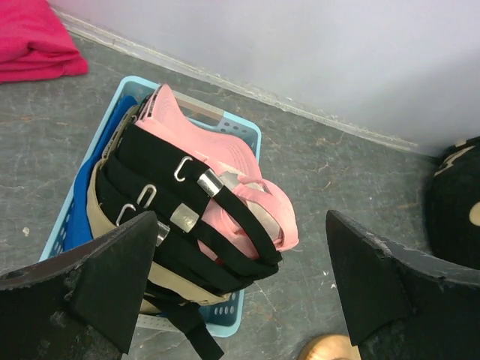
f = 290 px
**Question:** Figure out whether the basket seen at (x=222, y=316) lies left or right of the hand. Tell me briefly.
**Answer:** Easy: left.

**Question:** Along the approach direction, how far is the basket seen at (x=222, y=316) past the fingertips, in mm? Tell me briefly.
**Answer:** 12 mm along the approach axis.

